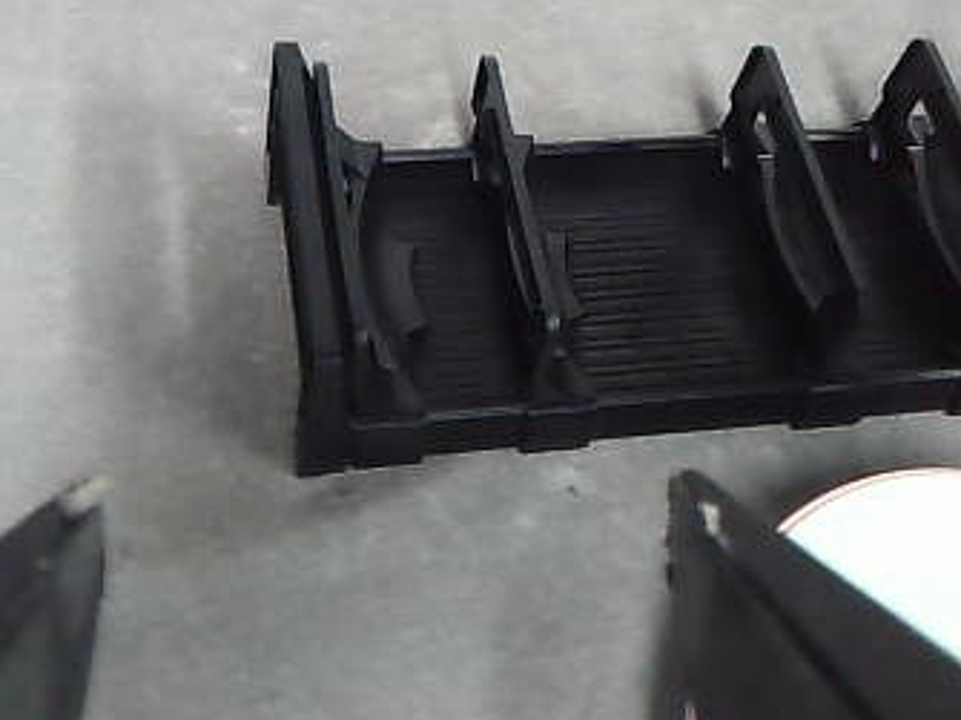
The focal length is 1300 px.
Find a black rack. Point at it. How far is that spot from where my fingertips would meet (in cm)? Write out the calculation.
Where the fingertips would meet: pixel (398, 518), depth ≈ 12.3 cm
Black rack: pixel (741, 288), depth ≈ 47.2 cm
Forward = object depth - fingertip depth = 47.2 - 12.3 = 34.9 cm
Right of the fingertips ≈ 12.7 cm
Down from the fingertips ≈ 0.0 cm
Total distance = sqrt(forward^2 + right^2 + down^2) = sqrt(34.9^2 + 12.7^2 + 0.0^2) = 37.1 cm
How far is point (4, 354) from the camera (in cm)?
43.4
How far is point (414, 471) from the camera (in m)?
0.428
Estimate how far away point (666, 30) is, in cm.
55.0
